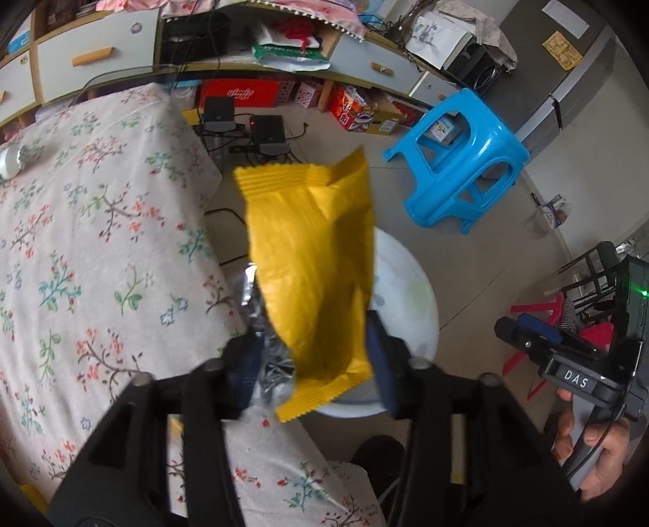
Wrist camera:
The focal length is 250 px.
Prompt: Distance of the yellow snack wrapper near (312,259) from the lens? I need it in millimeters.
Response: 95 mm

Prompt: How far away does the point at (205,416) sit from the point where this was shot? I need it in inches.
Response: 2.1 in

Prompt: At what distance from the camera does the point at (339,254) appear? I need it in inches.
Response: 4.1 in

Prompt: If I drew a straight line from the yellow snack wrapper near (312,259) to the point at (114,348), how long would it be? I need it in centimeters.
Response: 14.6 cm

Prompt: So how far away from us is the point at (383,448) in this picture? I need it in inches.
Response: 15.5 in

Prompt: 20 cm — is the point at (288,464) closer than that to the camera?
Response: yep

